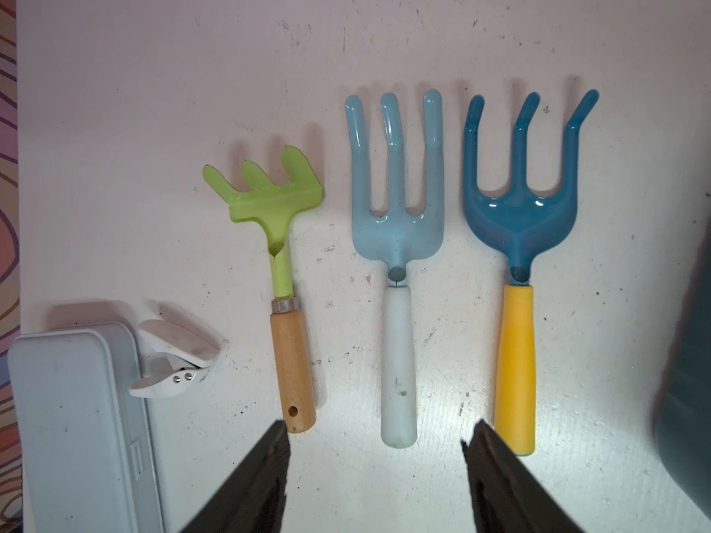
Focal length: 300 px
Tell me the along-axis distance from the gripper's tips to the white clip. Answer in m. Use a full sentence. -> The axial distance from the jaws to the white clip is 0.106 m.
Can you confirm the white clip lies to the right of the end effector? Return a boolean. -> False
